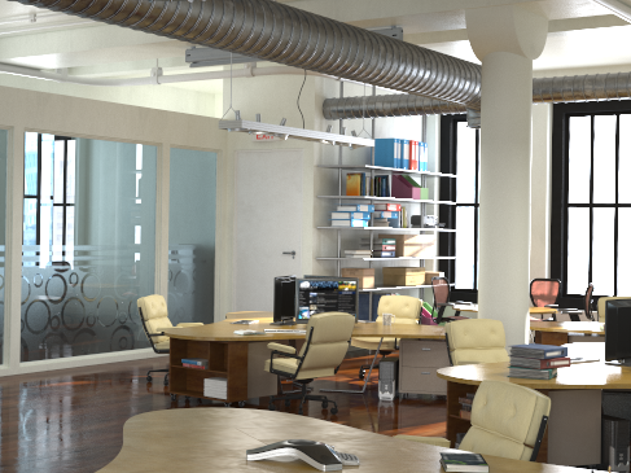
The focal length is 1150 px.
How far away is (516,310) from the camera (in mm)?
12230

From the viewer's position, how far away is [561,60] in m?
17.8

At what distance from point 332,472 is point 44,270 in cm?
972

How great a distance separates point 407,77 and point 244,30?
3.05m

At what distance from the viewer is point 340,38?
1075 cm

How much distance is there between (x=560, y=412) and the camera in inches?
354

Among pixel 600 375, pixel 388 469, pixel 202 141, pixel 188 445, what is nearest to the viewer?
pixel 388 469

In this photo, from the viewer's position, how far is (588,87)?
1433cm

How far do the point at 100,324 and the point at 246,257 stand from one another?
117 inches

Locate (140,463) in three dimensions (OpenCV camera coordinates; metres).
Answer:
(-0.80, 1.04, 5.22)

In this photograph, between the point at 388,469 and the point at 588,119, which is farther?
the point at 588,119

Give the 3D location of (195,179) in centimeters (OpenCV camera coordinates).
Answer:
(-180, -85, 1698)

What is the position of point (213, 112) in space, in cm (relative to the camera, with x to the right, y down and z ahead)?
(-199, -241, 2214)

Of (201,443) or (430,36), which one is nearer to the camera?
(201,443)

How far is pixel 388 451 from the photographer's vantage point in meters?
5.75

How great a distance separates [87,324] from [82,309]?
238 mm

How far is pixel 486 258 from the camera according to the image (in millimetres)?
12304

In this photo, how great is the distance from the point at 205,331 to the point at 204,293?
202 inches

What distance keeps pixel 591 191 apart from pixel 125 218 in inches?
302

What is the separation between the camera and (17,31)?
48.4 ft

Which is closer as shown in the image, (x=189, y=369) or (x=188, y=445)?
(x=188, y=445)

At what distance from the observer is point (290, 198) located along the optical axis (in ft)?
55.8

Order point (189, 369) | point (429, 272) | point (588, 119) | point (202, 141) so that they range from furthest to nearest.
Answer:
point (588, 119)
point (429, 272)
point (202, 141)
point (189, 369)
